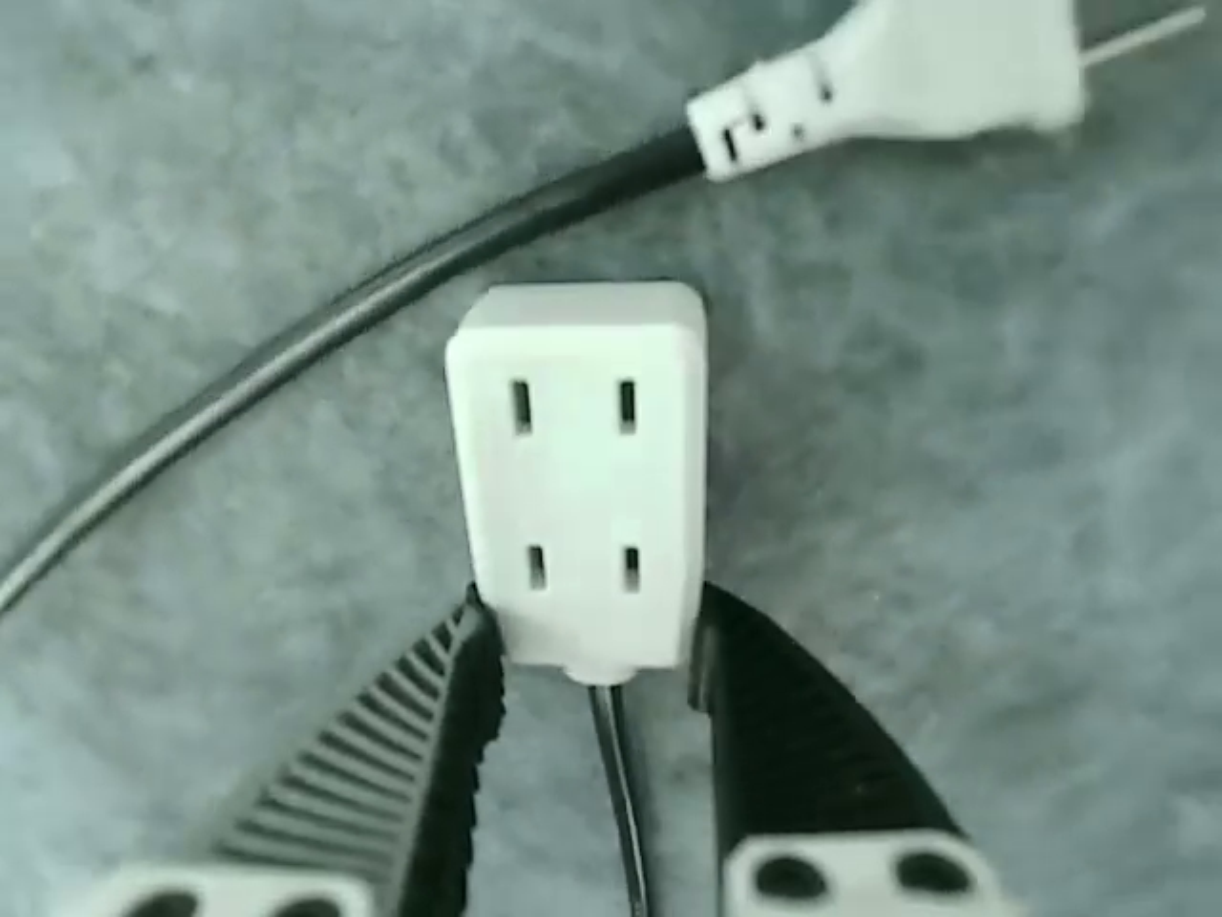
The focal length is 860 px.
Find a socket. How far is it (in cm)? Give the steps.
Pixel: (575, 478)
Opposite edges: (463, 487), (706, 481)
Size in the image = √((706 − 463)² + (487 − 481)²) = 243 px
True size ≈ 3.0 cm
Distance from the camera = focal length × true size / size in the image = 860 × 3.0 / 243 = 10.6 cm
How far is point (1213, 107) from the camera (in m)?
0.09
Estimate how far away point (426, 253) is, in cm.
10.6
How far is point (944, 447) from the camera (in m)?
0.12
